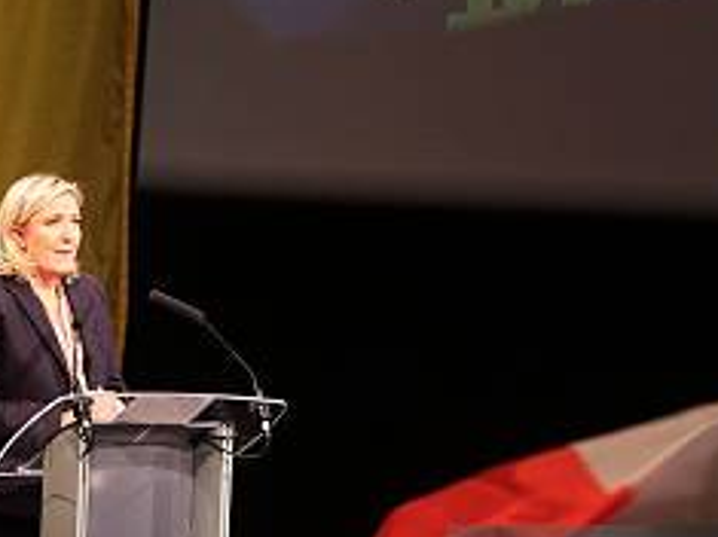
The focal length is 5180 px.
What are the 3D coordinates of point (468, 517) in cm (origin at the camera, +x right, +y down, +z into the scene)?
(13, 30, 615)

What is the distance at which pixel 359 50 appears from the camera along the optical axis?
14.9 m

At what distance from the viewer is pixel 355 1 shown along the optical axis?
14.9 meters

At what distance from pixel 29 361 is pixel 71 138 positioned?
4.70 metres

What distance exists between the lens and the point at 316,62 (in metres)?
14.9

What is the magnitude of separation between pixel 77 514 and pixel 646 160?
4012 millimetres

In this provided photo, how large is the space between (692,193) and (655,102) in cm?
36

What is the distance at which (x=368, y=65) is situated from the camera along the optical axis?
48.8 ft

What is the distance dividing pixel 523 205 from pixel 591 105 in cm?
196

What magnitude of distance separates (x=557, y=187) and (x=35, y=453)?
4025 millimetres

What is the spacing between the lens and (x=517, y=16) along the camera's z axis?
14.8 meters

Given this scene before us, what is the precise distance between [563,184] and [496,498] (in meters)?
8.90

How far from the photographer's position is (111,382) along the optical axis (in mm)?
11737

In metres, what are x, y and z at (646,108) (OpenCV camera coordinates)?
(0.81, -0.45, 14.68)

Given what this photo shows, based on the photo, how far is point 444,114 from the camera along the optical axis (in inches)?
586

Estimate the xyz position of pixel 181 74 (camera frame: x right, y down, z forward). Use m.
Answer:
(-0.51, -0.56, 14.90)

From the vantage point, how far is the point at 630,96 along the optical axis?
1467 centimetres

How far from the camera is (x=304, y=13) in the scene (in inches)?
587
